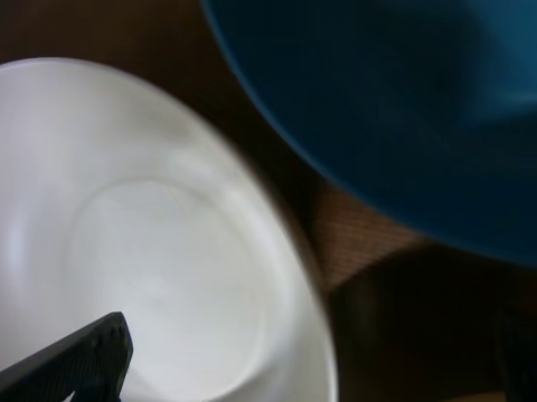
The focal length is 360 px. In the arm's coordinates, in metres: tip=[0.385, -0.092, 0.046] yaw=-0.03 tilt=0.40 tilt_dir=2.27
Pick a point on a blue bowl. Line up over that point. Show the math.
Blue bowl: at (472, 107)
Going straight down, the gripper lands at: (341, 267)
Gap right in the picture ≈ 0.044 m
Gap up in the picture ≈ 0.062 m
Picture right, in the arm's axes = (cos(yaw), sin(yaw)) = (cos(-0.03), sin(-0.03)) = (1.000, -0.030)
Picture up, in the arm's axes = (-sin(yaw), cos(yaw)) = (0.030, 1.000)
Move = gap right · picture right + gap up · picture up = 0.044 · (1.000, -0.030) + 0.062 · (0.030, 1.000) = (0.046, 0.061) m
New position = tip + move = (0.385, -0.092) + (0.046, 0.061) = (0.431, -0.031) m
Length of the move = √(0.046² + 0.061²) = 0.076 m
Lined up before the move (within 0.02 m)? 0.076 ≥ 0.02, so no
